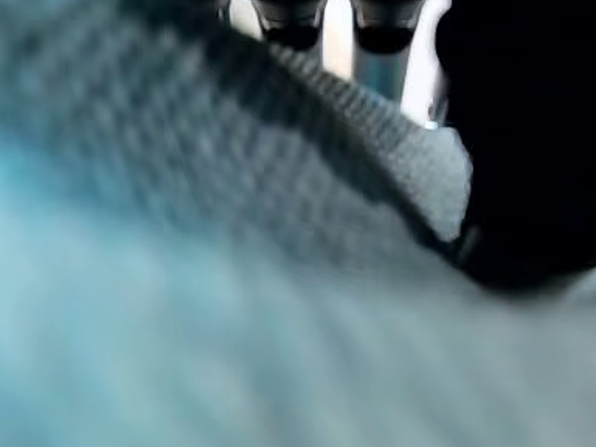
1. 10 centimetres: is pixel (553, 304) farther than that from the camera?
no
